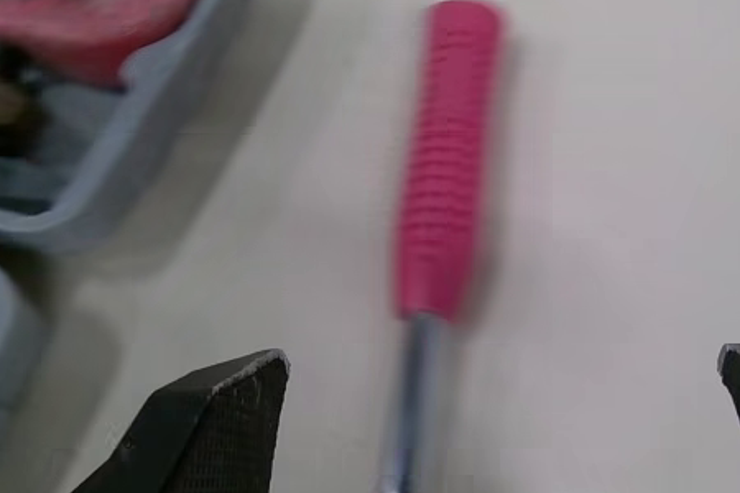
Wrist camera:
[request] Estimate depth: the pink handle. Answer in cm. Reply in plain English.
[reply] Looks like 17 centimetres.
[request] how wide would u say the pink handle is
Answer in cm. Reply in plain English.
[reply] Approximately 2 centimetres.
